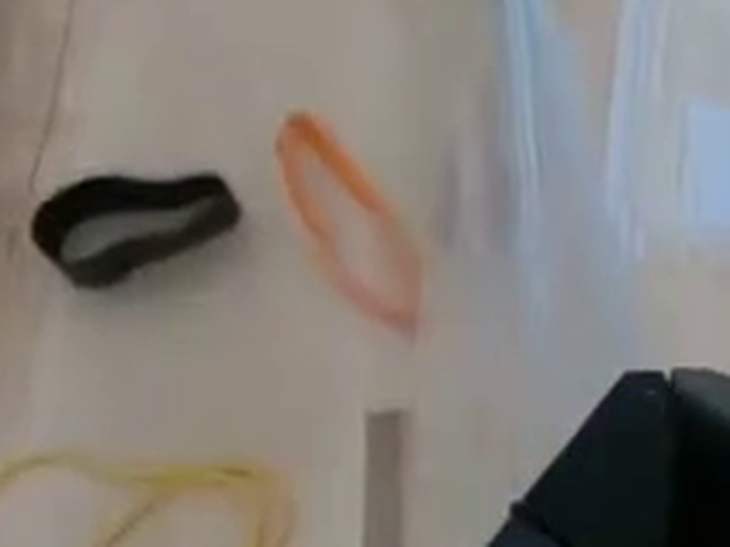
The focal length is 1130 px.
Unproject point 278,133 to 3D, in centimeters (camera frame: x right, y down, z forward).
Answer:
(-2.5, -4.3, 35.1)

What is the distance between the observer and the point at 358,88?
0.356 meters

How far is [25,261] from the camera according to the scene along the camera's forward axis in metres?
0.342

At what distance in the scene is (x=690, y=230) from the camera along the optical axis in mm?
321

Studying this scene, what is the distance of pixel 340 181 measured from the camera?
13.45 inches

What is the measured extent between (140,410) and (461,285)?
0.306 ft

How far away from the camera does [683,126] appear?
1.102 ft

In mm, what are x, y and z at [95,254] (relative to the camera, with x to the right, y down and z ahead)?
(-72, -6, 324)

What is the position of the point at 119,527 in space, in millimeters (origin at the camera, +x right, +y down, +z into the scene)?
(-61, 65, 304)

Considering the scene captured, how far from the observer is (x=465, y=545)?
290 millimetres

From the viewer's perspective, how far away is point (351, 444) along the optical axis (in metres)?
0.306

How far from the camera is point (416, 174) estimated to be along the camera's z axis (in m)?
0.340

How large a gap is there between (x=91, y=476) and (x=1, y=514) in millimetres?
24

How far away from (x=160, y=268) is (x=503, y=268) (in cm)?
9.8

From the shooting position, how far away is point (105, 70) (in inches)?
14.52
